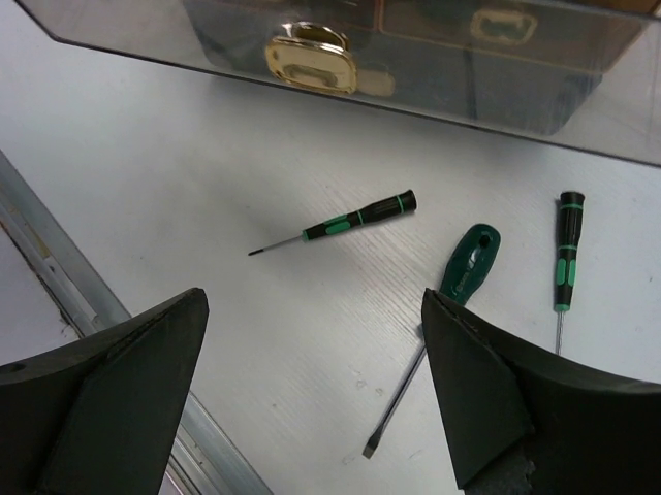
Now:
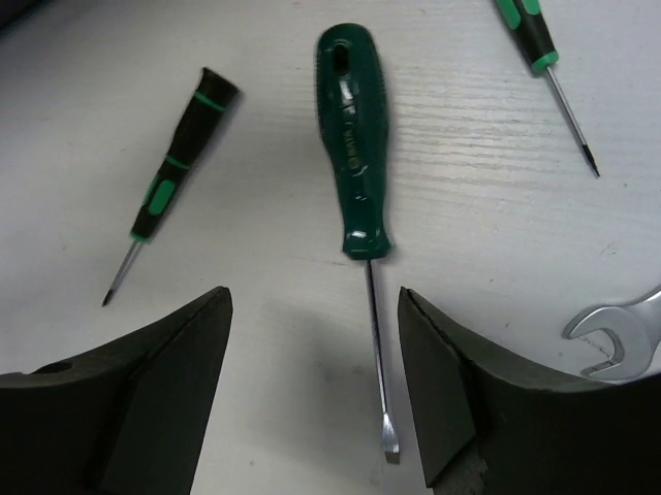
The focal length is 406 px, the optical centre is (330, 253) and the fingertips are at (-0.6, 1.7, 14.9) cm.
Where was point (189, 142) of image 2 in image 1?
[374, 214]
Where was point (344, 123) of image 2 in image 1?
[466, 267]
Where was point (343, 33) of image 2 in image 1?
[490, 231]
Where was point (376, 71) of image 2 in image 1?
[492, 257]
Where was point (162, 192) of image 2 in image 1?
[341, 225]
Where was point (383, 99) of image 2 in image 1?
[487, 270]
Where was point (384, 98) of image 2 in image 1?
[487, 270]
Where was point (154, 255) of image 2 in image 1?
[303, 249]
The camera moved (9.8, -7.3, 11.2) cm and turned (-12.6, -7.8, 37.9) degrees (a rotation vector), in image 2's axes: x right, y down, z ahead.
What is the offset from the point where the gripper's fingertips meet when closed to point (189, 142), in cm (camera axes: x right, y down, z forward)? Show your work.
Same point in image 1: (374, 214)
Lens distortion: small
Corrected for the turn = (374, 214) rotated by (12.6, 7.8, -37.9) degrees = (365, 86)
Disparity in x = 365 - 189 = 176 px
Pixels from centre = 365 - 330 = 35 px
Depth = (focal length * move right - pixels from centre * move ahead) / disparity = (406 * 9.8 - 35 * 11.2) / 176 = (3978.8 - 392) / 176 = 3586.8 / 176 = 20.4 cm
Right of the camera = (x - centre x) * depth / focal length = (189 - 330) * 20.4 / 406 = -7.1 cm
Down from the camera = (y - centre y) * depth / focal length = (142 - 253) * 20.4 / 406 = -5.6 cm
From the fingertips = (right, down, depth) - fingertips = (-7.1, -5.6, 20.4) - (-0.6, 1.7, 14.9) = (-6.5, -7.3, 5.5) cm
Between the fingers? no
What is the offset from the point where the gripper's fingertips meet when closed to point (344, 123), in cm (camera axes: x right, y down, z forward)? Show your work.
Same point in image 1: (466, 267)
Lens distortion: small
Corrected for the turn = (466, 267) rotated by (12.6, 7.8, -37.9) degrees = (481, 66)
Disparity in x = 481 - 344 = 137 px
Pixels from centre = 481 - 330 = 151 px
Depth = (focal length * move right - pixels from centre * move ahead) / disparity = (406 * 9.8 - 151 * 11.2) / 137 = (3978.8 - 1691.2) / 137 = 2287.6 / 137 = 16.7 cm
Right of the camera = (x - centre x) * depth / focal length = (344 - 330) * 16.7 / 406 = 0.6 cm
Down from the camera = (y - centre y) * depth / focal length = (123 - 253) * 16.7 / 406 = -5.3 cm
From the fingertips = (right, down, depth) - fingertips = (0.6, -5.3, 16.7) - (-0.6, 1.7, 14.9) = (1.2, -7.0, 1.8) cm
Between the fingers? no
